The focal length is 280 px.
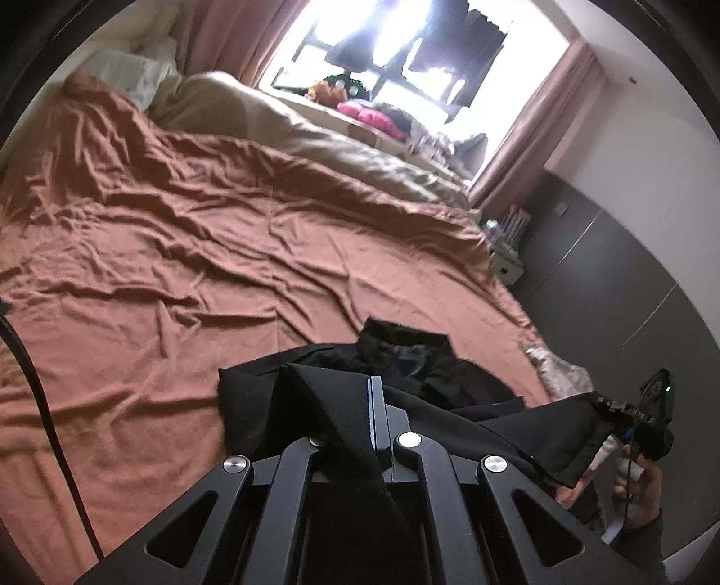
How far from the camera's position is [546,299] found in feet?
5.028

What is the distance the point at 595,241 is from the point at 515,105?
3.865 ft

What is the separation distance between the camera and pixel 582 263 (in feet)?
4.345

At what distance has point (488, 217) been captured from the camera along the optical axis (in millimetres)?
1649

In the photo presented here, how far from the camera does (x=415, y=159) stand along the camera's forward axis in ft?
4.958

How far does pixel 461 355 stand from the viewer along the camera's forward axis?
1.654ft

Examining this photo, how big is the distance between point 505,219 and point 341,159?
1.343 meters

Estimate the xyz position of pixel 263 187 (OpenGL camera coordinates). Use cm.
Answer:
(-25.2, 31.8, -62.6)

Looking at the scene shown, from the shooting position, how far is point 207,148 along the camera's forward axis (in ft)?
1.866

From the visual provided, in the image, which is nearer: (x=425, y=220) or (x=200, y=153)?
(x=200, y=153)

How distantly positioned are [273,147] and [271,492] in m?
0.999

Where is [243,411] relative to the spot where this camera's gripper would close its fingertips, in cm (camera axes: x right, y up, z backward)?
(-11.2, -6.0, -10.3)

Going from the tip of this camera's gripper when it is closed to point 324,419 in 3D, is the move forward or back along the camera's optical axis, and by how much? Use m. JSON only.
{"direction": "back", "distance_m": 0.038}

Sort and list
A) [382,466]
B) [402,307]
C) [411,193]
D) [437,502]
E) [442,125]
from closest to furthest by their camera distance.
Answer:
[437,502] < [382,466] < [402,307] < [411,193] < [442,125]

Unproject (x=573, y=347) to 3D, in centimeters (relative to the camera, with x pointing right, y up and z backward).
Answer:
(127.7, -21.7, -130.8)

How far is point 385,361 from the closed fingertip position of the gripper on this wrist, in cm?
25.5

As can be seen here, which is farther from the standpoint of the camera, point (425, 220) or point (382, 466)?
point (425, 220)

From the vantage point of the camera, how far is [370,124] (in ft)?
4.511

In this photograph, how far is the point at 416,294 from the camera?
61.0 cm

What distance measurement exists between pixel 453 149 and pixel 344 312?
1971 mm

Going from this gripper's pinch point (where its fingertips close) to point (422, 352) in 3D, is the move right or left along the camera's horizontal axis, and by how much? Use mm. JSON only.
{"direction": "right", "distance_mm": 96}

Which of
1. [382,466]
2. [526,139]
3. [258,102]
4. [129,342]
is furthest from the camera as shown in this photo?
[526,139]

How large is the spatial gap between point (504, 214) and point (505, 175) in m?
0.299

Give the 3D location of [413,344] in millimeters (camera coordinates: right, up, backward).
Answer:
(83, -52, -437)

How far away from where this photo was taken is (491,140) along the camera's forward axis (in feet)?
5.466

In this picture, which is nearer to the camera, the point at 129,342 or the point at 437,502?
the point at 437,502

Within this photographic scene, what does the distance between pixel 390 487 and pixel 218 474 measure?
0.052 meters
